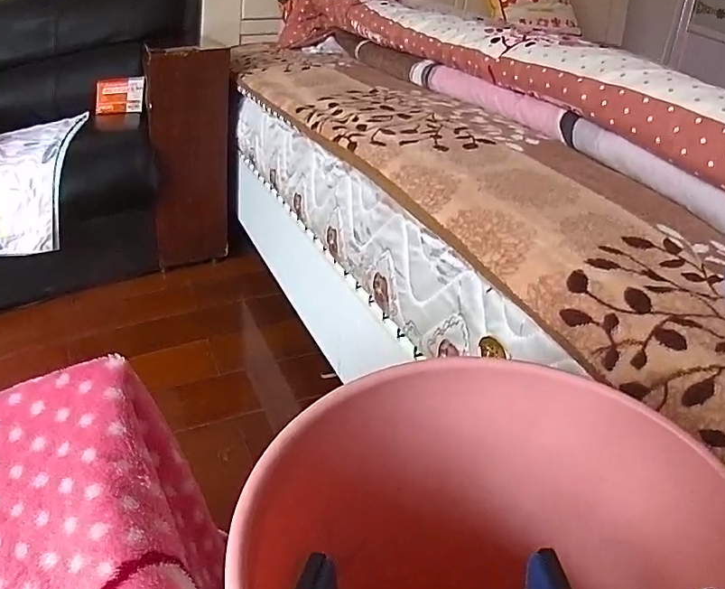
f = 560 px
Find the depth of the surface at (121, 42).
Answer: approx. 142.7 centimeters
For this image, determine the depth of the surface at (496, 122).
Answer: approx. 78.9 centimeters
How far does the camera sit from the surface at (163, 191)?
Answer: approx. 122.7 centimeters
Along the viewing direction, how far away is the surface at (63, 195)?
Answer: approx. 108.7 centimeters
Which would the camera see as farther away: the surface at (331, 196) or the surface at (28, 90)?
Answer: the surface at (28, 90)
What distance is the surface at (572, 535) from the camera at?
Answer: approx. 26.9 centimeters
Compute the norm of the vector from the surface at (572, 535) to the surface at (163, 191).
Answer: approx. 118.1 centimeters
